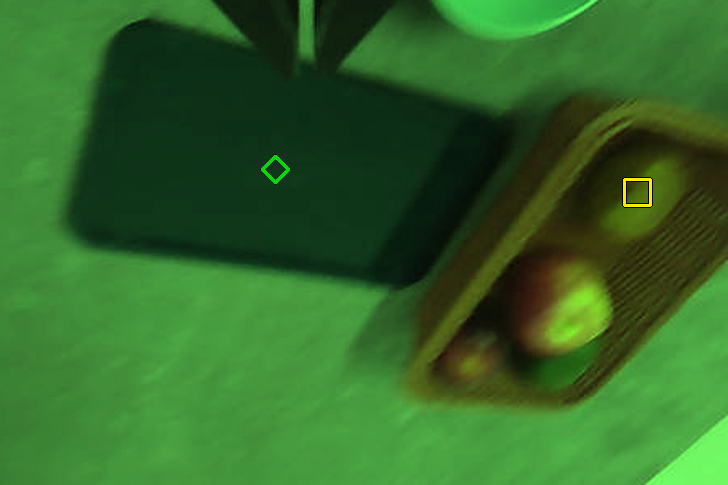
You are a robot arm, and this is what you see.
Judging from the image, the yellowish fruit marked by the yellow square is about 7.5 centimetres long.
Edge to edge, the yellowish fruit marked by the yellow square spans 5.3 centimetres.
